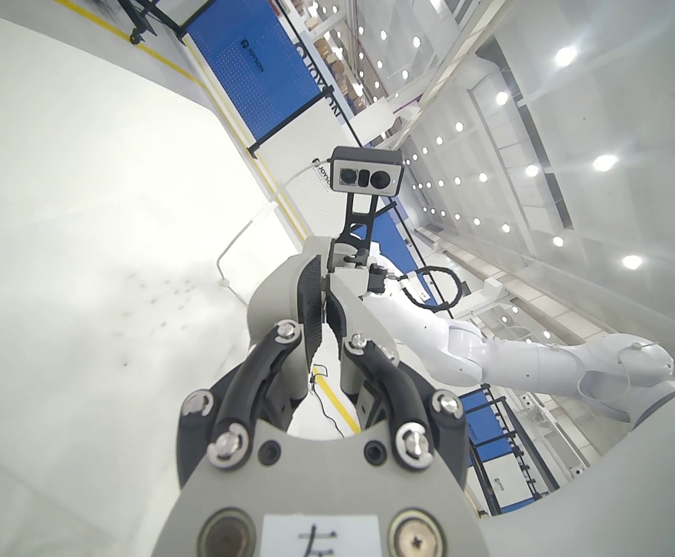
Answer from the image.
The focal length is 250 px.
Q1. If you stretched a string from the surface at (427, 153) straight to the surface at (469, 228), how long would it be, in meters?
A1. 2.503m

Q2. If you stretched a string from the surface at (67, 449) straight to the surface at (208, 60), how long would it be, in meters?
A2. 3.802m

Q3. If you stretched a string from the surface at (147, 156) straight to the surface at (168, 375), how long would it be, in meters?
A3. 0.290m

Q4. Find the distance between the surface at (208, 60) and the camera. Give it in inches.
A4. 105.5in

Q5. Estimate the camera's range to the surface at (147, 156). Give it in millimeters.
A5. 327mm

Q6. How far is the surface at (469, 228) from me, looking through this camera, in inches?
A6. 286.7in

